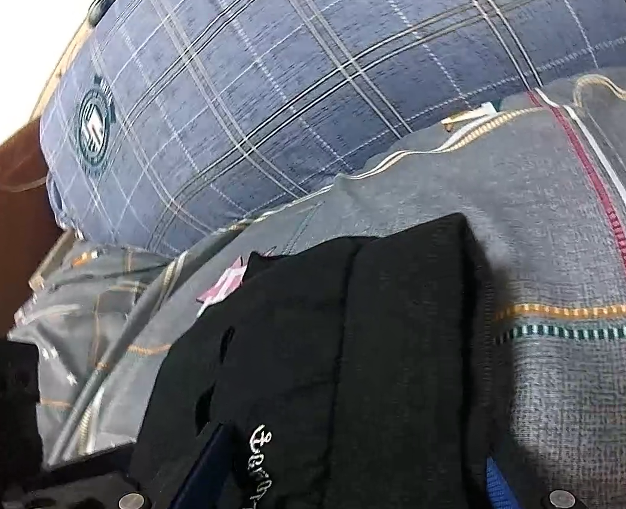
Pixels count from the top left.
Give me the depth of the pants at (362, 371). (Unit: cm) Roughly is fine. Just the number. 10
Give me the depth of the spot at pixel (233, 152). (Unit: cm) Roughly is fine. Just the number. 44
Give me the depth of the spot at pixel (362, 494). (Unit: cm) Roughly is fine. Just the number. 7
Give me the depth of the spot at pixel (92, 77). (Unit: cm) Roughly is fine. Just the number. 48
Give me the depth of the spot at pixel (528, 152). (Unit: cm) Roughly is fine. Just the number. 20
Give me the depth of the spot at pixel (267, 377). (Unit: cm) Roughly is fine. Just the number. 11
From where this photo was taken, how far away is the spot at pixel (108, 133)? (Unit: cm) Roughly is fine. Just the number. 51
If you measured straight from the pants at (362, 371) to the spot at pixel (233, 152) with a ruler, what would you get? (Unit: cm) Roughly is fine. Just the number. 40
